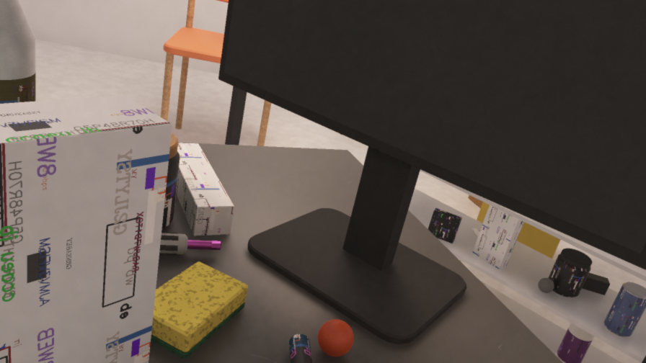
What depth would a depth sensor at the camera report for the sponge at column 195, row 307?
Answer:
Estimated at 487 mm.
How much distance separates the camera from the box at column 202, row 194?
Answer:
655 mm, roughly.
nearer the camera? the surface at column 595, row 203 or the surface at column 187, row 180
Answer:
The surface at column 595, row 203 is nearer the lens.
Find the distance between the monitor at column 453, row 117 and the camera.
Answer:
Close to 534 mm.
How far into the scene is the ball at column 335, row 338, counting from the camera?
Answer:
It's 490 mm away.
Of the two, the surface at column 156, row 238 and the surface at column 177, row 353, which is closest to the camera?
Answer:
The surface at column 156, row 238 is closer.
Which is at less depth: the surface at column 574, row 266 or the surface at column 337, row 108?
Answer:
The surface at column 337, row 108 is closest.
